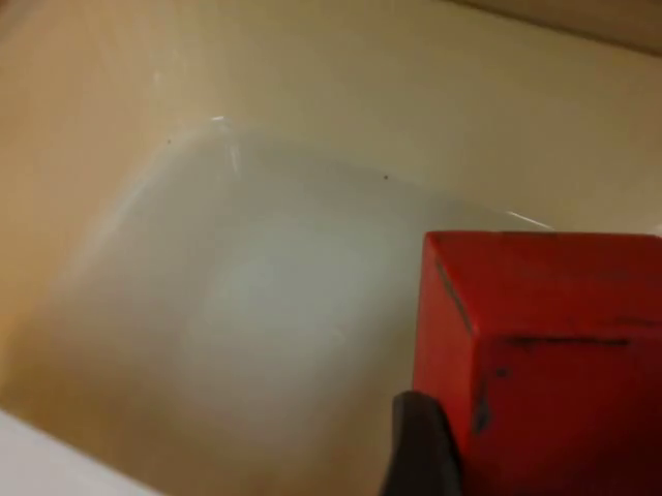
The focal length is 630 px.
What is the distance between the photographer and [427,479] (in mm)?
81
